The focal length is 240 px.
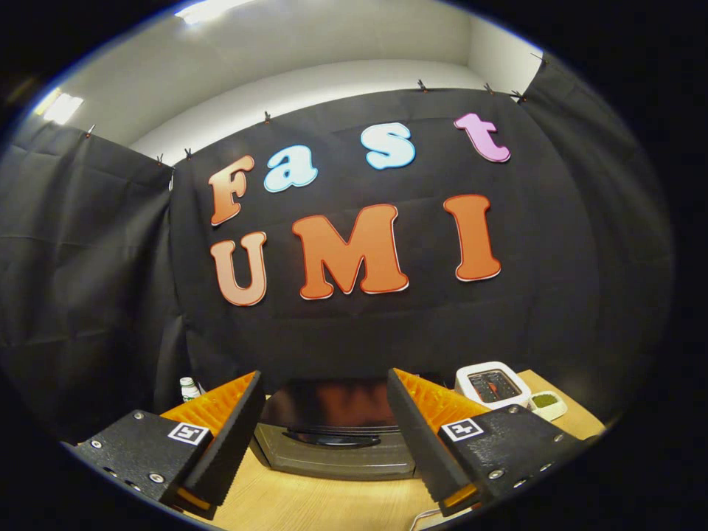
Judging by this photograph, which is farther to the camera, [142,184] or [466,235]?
[142,184]

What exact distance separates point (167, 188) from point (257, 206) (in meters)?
0.734

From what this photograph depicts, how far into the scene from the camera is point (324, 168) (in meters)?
0.824

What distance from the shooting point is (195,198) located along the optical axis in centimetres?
96.4

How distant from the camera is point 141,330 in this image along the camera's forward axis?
70.6 centimetres

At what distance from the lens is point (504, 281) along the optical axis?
652 millimetres

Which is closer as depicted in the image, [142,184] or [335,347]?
[335,347]

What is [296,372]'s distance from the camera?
75.6cm

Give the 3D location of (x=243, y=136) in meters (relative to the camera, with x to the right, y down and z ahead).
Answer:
(-0.528, -0.757, 0.957)

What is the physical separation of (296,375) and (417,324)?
1.524 feet

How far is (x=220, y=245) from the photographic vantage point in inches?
34.85

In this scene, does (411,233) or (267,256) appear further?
(267,256)

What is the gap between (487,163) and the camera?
27.46 inches

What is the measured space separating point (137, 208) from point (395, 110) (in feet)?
4.269

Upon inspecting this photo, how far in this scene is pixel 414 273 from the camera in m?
0.716

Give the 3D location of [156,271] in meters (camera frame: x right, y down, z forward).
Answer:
(-0.903, 0.022, 0.843)

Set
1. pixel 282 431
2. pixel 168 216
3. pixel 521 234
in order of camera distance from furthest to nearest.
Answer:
pixel 168 216 > pixel 521 234 > pixel 282 431

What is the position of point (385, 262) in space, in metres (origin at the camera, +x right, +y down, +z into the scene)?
(0.097, -0.010, 0.737)

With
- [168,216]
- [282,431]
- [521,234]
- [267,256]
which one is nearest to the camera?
[282,431]

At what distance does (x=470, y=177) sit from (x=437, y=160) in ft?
0.428

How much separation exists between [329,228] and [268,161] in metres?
0.470

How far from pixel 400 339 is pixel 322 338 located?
0.828ft

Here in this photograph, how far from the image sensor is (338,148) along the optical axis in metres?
0.823
